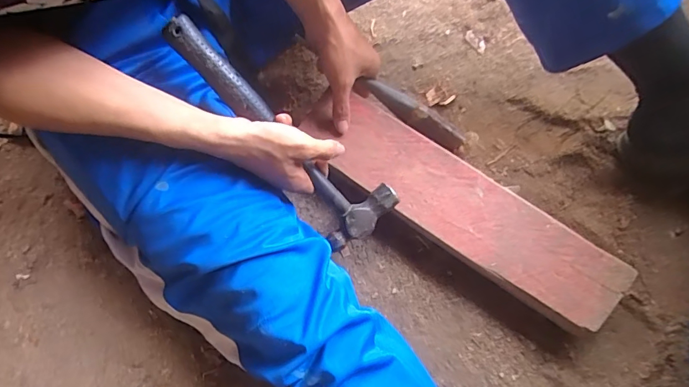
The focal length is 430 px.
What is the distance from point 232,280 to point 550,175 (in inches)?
17.73

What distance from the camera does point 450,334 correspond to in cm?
54.6

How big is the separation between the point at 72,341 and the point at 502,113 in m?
0.65

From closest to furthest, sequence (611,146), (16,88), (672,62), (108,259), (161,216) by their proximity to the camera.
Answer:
(16,88) < (161,216) < (108,259) < (672,62) < (611,146)

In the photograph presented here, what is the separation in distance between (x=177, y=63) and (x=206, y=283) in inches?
9.56

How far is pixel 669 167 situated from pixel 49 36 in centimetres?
71.9

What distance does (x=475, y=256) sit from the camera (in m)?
0.53

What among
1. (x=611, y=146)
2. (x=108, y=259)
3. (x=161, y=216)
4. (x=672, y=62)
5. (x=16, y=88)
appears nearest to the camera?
(x=16, y=88)

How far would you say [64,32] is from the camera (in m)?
0.37

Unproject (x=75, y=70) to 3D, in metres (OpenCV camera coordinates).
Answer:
(-0.240, -0.110, 0.364)

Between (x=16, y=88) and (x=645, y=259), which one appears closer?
(x=16, y=88)

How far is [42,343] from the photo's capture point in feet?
1.59

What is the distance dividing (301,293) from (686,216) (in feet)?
1.72

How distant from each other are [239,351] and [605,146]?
54.8 cm

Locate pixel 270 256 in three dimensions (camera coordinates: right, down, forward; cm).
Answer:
(-7.4, 6.3, 41.9)

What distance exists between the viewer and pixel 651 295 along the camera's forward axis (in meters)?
0.59

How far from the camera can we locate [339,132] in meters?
0.54

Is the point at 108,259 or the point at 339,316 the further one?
the point at 108,259

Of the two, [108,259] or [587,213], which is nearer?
[108,259]

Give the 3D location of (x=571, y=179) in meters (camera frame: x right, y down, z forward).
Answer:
(0.300, -0.018, 0.624)

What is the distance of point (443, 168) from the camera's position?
54.3 centimetres

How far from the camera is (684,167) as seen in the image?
1.981ft

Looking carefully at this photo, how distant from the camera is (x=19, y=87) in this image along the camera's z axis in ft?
1.12
